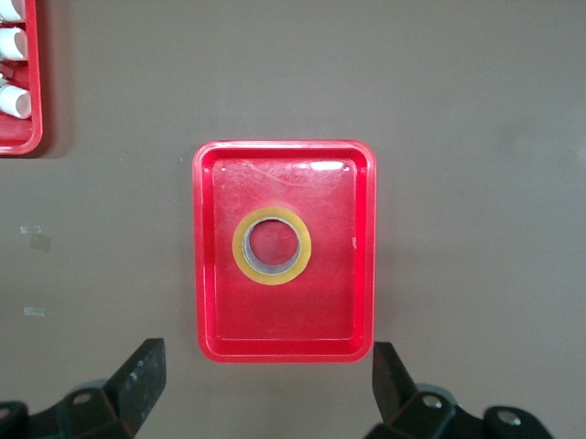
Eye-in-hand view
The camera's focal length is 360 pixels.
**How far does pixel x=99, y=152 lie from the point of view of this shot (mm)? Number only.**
538

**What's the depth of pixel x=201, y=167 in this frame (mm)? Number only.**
512

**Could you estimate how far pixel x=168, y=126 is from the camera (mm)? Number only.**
534

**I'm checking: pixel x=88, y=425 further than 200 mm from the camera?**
Nope

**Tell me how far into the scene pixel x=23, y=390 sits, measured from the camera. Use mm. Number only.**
570

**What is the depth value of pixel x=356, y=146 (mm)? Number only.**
513

